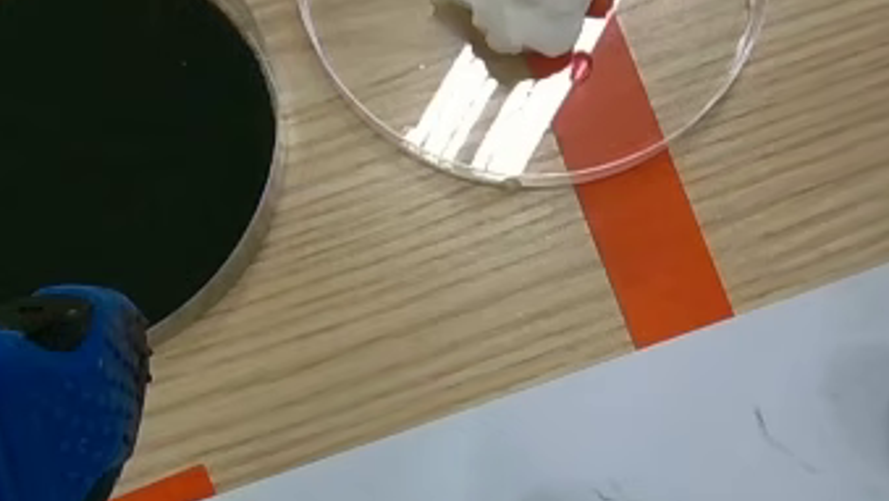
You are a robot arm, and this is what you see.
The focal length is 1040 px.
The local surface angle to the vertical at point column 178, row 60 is 88°.
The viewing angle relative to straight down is 14°.
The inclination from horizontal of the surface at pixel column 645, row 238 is 0°.
